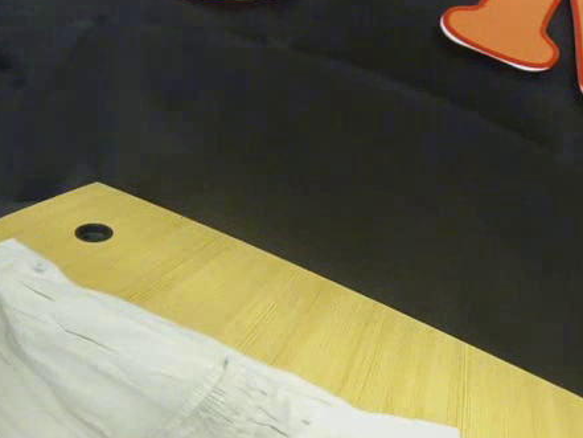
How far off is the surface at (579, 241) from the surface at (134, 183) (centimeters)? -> 67.3 centimeters
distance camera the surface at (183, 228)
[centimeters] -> 68.4 centimeters
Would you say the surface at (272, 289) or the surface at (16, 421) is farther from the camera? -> The surface at (272, 289)
